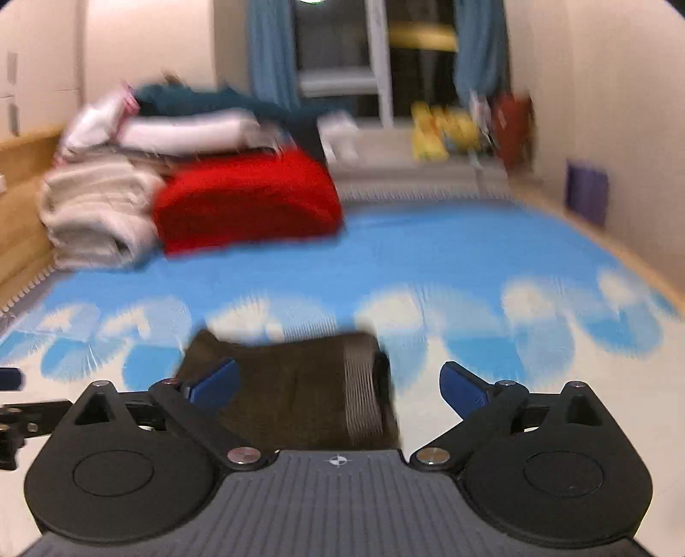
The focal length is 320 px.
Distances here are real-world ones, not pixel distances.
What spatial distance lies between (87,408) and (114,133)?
4.022 feet

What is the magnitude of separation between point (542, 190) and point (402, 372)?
53.11 inches

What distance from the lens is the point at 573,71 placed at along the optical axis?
0.93 m

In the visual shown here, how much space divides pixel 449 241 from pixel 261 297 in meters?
0.56

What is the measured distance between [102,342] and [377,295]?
2.127ft

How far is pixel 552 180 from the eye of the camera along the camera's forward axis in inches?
48.57

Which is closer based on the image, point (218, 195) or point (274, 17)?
point (218, 195)

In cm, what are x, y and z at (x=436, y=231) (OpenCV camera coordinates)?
(31.4, -17.8, 98.6)

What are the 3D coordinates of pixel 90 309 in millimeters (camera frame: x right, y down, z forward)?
(-718, 67, 723)

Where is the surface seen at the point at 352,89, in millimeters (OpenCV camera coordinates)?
(96, -1342, 1892)

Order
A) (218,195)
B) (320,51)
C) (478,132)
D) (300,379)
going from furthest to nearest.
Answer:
(320,51) > (478,132) > (218,195) > (300,379)

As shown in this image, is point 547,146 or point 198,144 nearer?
point 198,144

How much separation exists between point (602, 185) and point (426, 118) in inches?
35.21

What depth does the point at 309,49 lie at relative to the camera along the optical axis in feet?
5.75

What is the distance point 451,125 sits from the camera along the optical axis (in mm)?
1296

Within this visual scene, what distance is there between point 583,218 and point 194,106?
1.59 m

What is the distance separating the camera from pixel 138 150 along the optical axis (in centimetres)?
87.1

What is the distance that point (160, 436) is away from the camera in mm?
57

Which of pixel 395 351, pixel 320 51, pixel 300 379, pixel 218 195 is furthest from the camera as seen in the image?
pixel 320 51

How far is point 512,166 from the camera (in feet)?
4.14

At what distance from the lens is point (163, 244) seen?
3.088ft

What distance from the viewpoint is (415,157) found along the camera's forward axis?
4.339 feet

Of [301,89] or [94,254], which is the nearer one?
[94,254]
